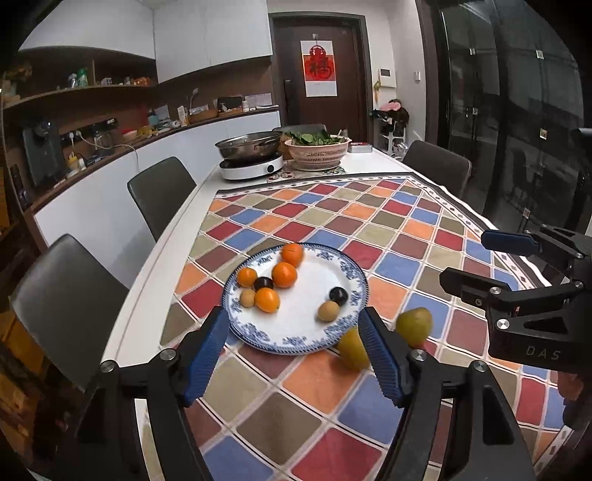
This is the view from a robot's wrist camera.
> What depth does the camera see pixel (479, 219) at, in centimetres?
Approximately 45.7cm
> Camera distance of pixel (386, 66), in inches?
Approximately 62.7in
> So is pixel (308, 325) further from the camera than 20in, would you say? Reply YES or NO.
NO
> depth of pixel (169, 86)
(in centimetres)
Approximately 147.9cm
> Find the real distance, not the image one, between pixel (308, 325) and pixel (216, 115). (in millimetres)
Approximately 2049mm
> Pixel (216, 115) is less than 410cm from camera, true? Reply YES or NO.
YES
